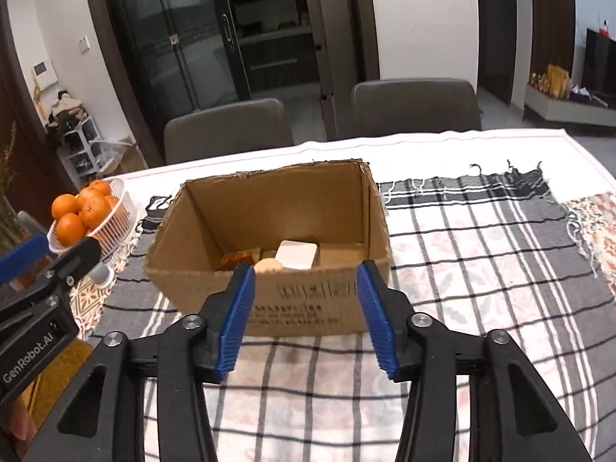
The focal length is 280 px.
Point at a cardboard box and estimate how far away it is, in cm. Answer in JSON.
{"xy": [329, 205], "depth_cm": 35.5}
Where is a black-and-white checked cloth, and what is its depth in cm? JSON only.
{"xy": [485, 253], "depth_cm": 34.2}
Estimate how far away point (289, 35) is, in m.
2.819
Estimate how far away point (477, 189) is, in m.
0.448
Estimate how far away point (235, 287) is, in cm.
10.3
